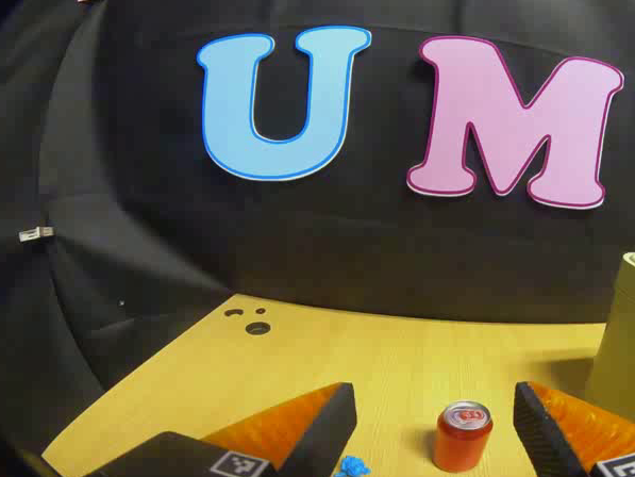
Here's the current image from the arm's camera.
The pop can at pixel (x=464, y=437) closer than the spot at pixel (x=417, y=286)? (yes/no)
yes
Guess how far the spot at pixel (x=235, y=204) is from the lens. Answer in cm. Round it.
66 cm
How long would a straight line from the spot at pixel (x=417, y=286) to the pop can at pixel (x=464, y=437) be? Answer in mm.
380 mm
